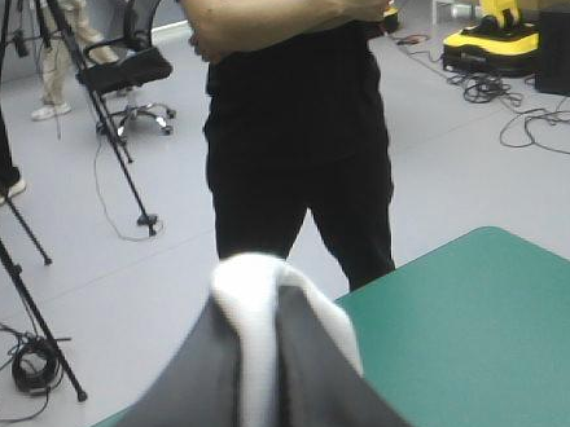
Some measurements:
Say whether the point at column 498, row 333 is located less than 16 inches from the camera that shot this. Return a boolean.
False
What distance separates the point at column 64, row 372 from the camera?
Roughly 213.6 centimetres from the viewpoint.
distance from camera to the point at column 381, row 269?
The depth is 152.1 centimetres.
